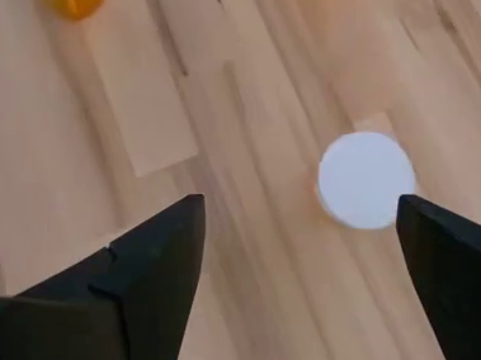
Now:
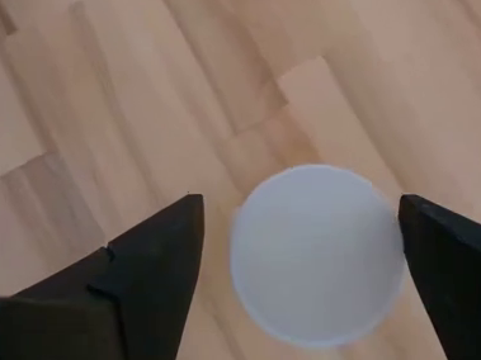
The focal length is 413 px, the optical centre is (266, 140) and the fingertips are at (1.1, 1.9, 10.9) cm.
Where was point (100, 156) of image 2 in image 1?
[233, 160]
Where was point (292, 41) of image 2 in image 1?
[363, 97]
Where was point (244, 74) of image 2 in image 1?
[330, 116]
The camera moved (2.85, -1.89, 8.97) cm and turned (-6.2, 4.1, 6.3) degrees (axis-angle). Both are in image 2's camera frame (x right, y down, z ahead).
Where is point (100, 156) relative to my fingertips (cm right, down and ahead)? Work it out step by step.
Same point in image 1: (233, 160)
Lens distortion: small
Without the rotation = (233, 160) rotated by (6.2, -4.1, -6.3) degrees = (203, 120)
Parallax in x = 203 - 100 = 103 px
Pixels from centre = 203 - 266 = -63 px
Depth = (focal length × move right - pixels from centre × move ahead) / parallax = (413 × 2.85 - (-63) × 8.97) / 103 = (1177.05 - (-565.11)) / 103 = 1742.16 / 103 = 16.9 cm
Right of the camera = (x - centre x) × depth / focal length = (100 - 266) × 16.9 / 413 = -6.8 cm
Down from the camera = (y - centre y) × depth / focal length = (156 - 140) × 16.9 / 413 = 0.7 cm
From the fingertips = (right, down, depth) - fingertips = (-6.8, 0.7, 16.9) - (1.1, 1.9, 10.9) = (-7.9, -1.2, 6.0) cm
Between the fingers? no
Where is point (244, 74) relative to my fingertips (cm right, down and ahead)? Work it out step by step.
Same point in image 1: (330, 116)
Lens distortion: small
Without the rotation = (330, 116) rotated by (6.2, -4.1, -6.3) degrees = (295, 66)
Parallax in x = 295 - 244 = 51 px
Pixels from centre = 295 - 266 = 29 px
Depth = (focal length × move right - pixels from centre × move ahead) / parallax = (413 × 2.85 - 29 × 8.97) / 51 = (1177.05 - 260.13) / 51 = 916.92 / 51 = 18.0 cm
Right of the camera = (x - centre x) × depth / focal length = (244 - 266) × 18.0 / 413 = -1.0 cm
Down from the camera = (y - centre y) × depth / focal length = (74 - 140) × 18.0 / 413 = -2.9 cm
From the fingertips = (right, down, depth) - fingertips = (-1.0, -2.9, 18.0) - (1.1, 1.9, 10.9) = (-2.1, -4.8, 7.1) cm
Between the fingers? no
